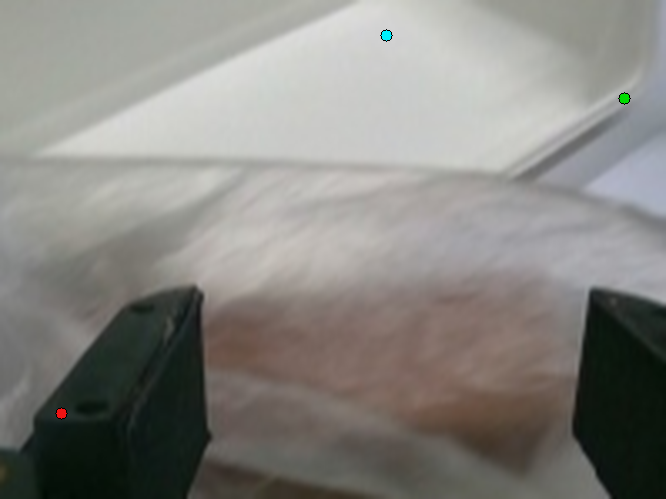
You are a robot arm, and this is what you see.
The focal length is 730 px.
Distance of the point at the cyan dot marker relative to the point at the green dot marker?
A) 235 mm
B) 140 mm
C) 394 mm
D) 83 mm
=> B
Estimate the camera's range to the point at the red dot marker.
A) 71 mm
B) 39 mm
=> A
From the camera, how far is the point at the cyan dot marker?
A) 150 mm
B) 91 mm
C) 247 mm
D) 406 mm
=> D
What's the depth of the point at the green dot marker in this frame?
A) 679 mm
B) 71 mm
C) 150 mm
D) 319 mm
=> D
